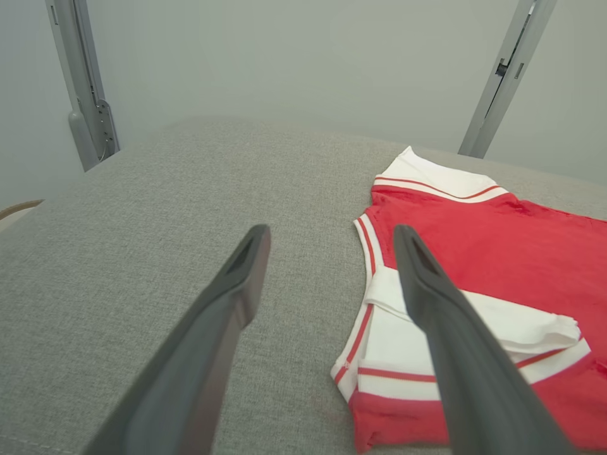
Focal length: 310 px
Operator: Estimate how far the spot at pixel (x=88, y=83) lies from the spot at pixel (x=389, y=388) in the physical scene. In metres, please. Just the number.
Robot: 0.959
Operator: Out of the spot at pixel (x=504, y=150) and the spot at pixel (x=389, y=388), which is closer in?
Robot: spot at pixel (x=389, y=388)
Operator: What distance is the spot at pixel (x=410, y=178) from the camera at, in metres? Just the number.
Robot: 0.336
